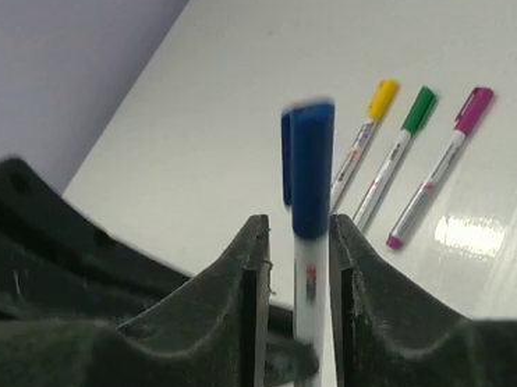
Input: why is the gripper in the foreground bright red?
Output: it isn't red, it's black
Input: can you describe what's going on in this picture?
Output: a black gripper is holding a marker with a blue cap and a white body upright over a pale, shiny surface. three more capped markers lie side by side on the surface behind it. a bright patch of light reflects off the right side.
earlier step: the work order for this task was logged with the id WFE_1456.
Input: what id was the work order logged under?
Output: the work order was logged under WFE_1456.
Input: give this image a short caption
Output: robot gripper with capped markers
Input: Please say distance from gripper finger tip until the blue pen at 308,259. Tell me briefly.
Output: My estimate: 0.016 meters.
